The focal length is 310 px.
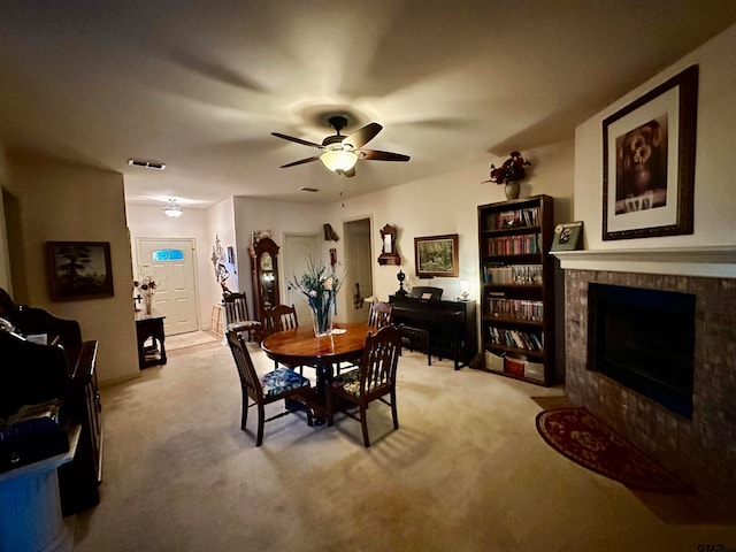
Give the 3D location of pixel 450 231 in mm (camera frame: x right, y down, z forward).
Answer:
(1135, -611, 4238)

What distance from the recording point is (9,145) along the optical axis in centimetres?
282

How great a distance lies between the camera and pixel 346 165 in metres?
2.36

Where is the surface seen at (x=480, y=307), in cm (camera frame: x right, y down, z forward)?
(139, 39, 381)

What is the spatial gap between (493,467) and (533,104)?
2.66 meters

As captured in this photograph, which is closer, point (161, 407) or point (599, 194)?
point (599, 194)

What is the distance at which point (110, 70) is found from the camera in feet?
5.81

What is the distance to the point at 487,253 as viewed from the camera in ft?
12.1

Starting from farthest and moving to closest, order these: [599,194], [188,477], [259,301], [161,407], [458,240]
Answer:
[259,301], [458,240], [161,407], [599,194], [188,477]

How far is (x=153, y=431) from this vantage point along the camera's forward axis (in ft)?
8.57

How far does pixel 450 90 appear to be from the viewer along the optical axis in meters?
2.12

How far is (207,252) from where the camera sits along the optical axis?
6551mm

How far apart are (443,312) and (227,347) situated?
11.8 feet

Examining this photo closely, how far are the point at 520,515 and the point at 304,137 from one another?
3.15 m

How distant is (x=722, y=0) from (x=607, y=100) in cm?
96

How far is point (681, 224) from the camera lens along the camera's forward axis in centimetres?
190

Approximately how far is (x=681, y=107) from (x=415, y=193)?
301 cm

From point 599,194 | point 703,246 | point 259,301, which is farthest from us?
point 259,301

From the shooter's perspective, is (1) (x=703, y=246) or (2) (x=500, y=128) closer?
(1) (x=703, y=246)

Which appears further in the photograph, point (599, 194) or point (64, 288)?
point (64, 288)

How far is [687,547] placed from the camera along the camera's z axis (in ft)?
4.74

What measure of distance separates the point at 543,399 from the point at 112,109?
431cm

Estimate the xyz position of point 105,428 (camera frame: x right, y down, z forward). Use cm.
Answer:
(-230, 133, 269)
